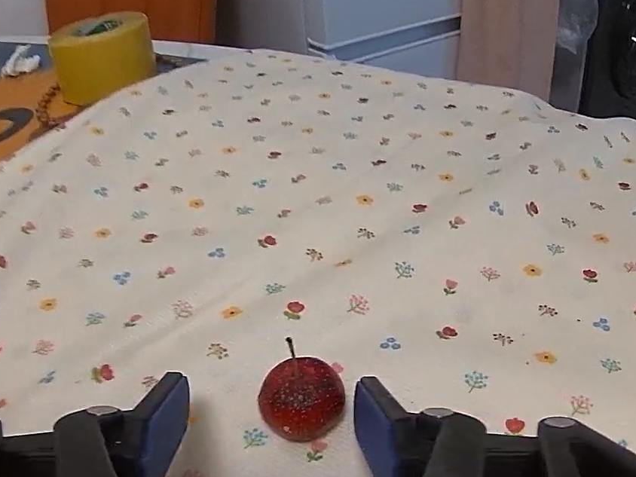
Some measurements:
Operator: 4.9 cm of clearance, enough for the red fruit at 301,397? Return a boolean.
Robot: true
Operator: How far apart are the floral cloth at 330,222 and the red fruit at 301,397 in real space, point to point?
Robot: 104 mm
